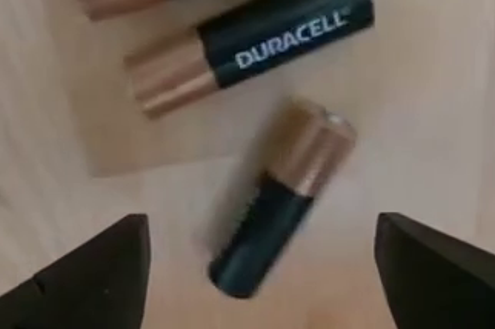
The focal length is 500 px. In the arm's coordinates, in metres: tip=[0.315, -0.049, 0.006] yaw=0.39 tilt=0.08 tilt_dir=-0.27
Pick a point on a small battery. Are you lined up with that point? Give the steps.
Small battery: pixel (318, 136)
Where the gripper would land: (263, 227)
Gap right in the image ≈ 0.010 m
Gap up in the image ≈ 0.022 m
Image right, in the arm's axes = (cos(yaw), sin(yaw)) = (cos(0.39), sin(0.39)) = (0.925, 0.380)
Image up, in the arm's axes = (-sin(yaw), cos(yaw)) = (-0.380, 0.925)
Move = gap right · image right + gap up · image up = 0.010 · (0.925, 0.380) + 0.022 · (-0.380, 0.925) = (0.001, 0.024) m
Target = tip + move = (0.315, -0.049) + (0.001, 0.024) = (0.316, -0.025) m
Length of the move = √(0.001² + 0.024²) = 0.024 m
Lined up (within 0.02 m)? 0.024 ≥ 0.02, so no
